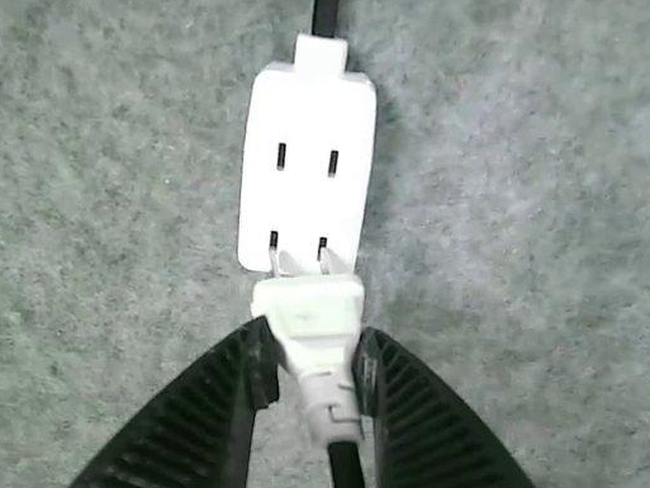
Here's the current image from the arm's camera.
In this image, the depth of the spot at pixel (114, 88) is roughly 15 centimetres.
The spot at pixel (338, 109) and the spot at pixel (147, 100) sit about 5 centimetres from each other.
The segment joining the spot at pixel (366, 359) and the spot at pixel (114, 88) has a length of 9 centimetres.
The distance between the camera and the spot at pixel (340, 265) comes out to 14 centimetres.
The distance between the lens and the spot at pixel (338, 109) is 13 centimetres.
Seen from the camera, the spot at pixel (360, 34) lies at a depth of 14 centimetres.
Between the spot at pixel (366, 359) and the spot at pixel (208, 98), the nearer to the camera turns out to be the spot at pixel (366, 359).
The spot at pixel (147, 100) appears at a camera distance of 15 centimetres.
